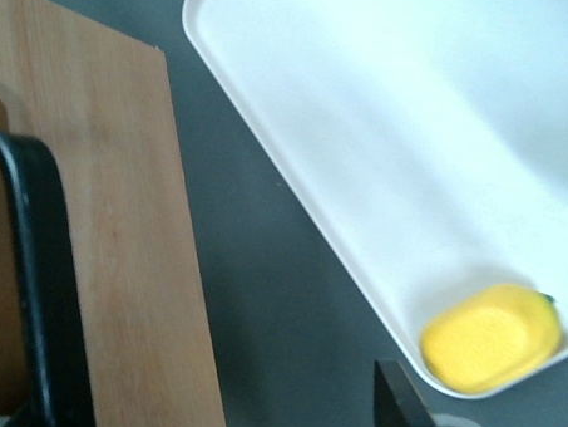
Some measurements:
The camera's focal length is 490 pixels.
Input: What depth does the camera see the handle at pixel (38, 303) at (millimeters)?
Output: 113 mm
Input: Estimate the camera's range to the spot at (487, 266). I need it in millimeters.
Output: 323 mm
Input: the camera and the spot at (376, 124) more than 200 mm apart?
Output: yes
